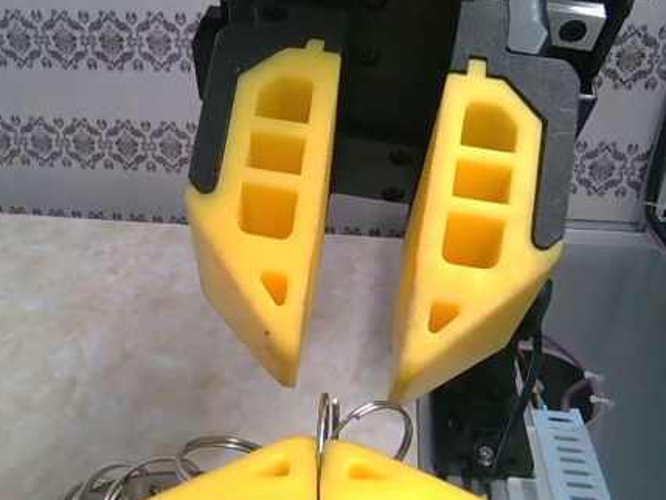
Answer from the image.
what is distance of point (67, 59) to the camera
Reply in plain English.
Somewhere near 73.7 cm.

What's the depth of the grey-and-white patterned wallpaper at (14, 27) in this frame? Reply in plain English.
It's roughly 72.4 cm from the lens.

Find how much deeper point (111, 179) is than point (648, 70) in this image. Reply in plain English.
My estimate is 13.7 cm.

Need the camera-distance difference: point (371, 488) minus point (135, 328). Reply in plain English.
-49.5 cm.

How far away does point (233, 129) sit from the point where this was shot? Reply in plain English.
Roughly 11.9 cm.

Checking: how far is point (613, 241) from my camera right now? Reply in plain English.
Roughly 73.1 cm.

